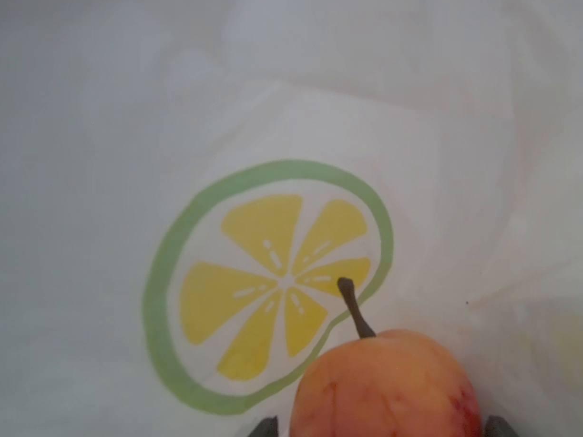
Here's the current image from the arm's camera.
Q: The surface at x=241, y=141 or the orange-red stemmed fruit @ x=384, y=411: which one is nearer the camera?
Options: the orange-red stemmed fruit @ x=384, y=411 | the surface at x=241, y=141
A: the orange-red stemmed fruit @ x=384, y=411
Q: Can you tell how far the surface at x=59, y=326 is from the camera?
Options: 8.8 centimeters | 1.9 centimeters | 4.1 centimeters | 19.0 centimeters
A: 19.0 centimeters
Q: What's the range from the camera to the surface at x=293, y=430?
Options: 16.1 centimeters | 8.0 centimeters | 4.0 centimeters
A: 8.0 centimeters
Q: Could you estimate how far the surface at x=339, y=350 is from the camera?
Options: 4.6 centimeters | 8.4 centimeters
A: 8.4 centimeters
